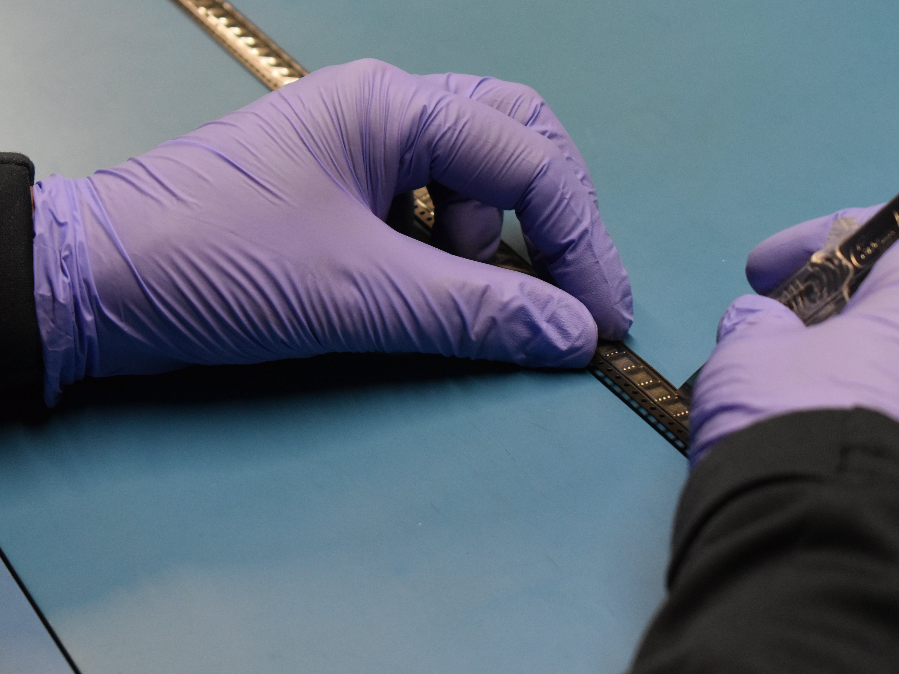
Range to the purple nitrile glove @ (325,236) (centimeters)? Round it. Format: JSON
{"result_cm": 31}
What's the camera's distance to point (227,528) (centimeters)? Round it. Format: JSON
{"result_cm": 30}
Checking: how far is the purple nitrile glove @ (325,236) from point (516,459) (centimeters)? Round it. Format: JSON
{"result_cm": 8}
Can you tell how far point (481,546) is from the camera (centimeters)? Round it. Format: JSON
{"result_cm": 30}
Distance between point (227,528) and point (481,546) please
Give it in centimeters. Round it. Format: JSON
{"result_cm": 7}
